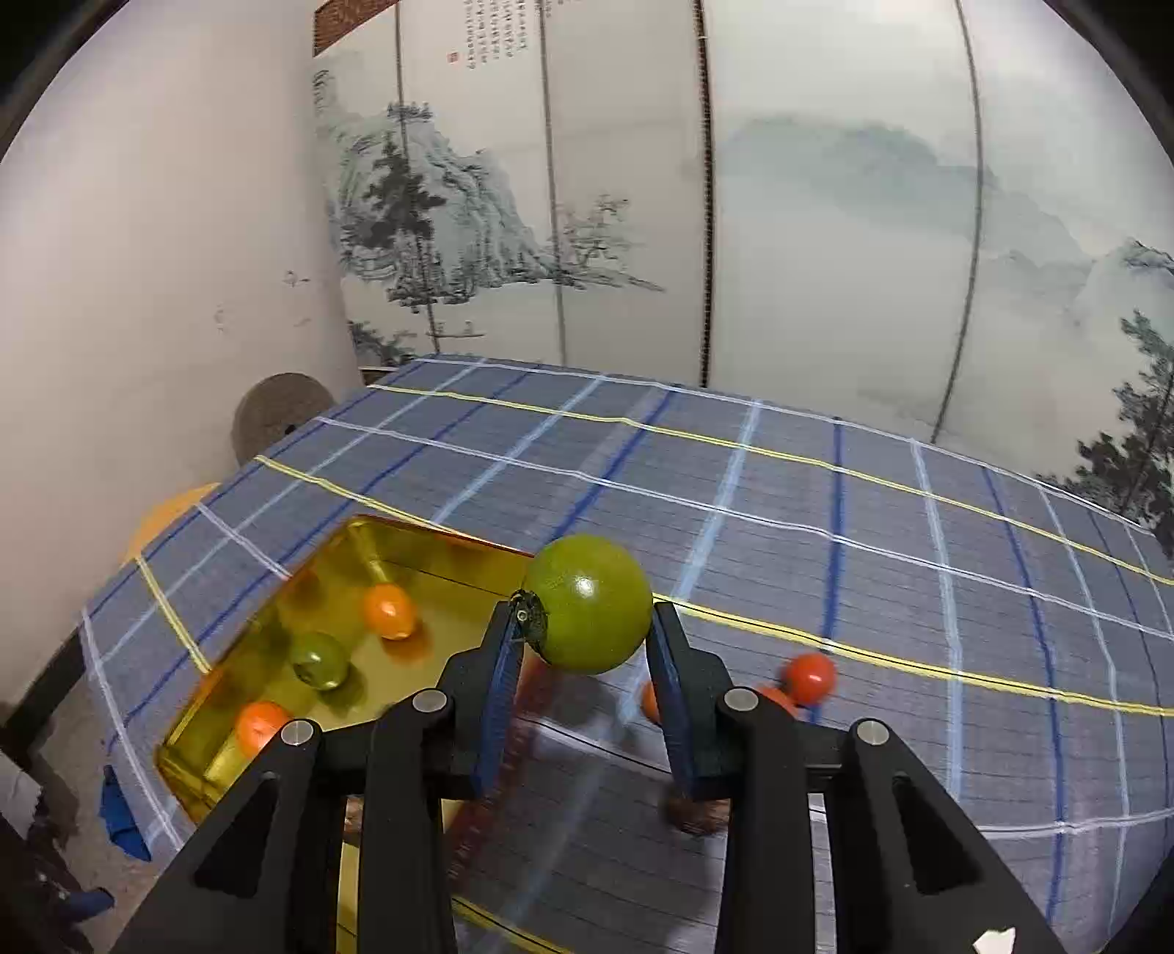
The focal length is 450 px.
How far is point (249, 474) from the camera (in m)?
0.461
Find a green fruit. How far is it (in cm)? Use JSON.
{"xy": [593, 591], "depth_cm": 10.5}
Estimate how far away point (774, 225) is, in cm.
63.8
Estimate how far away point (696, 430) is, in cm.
47.0
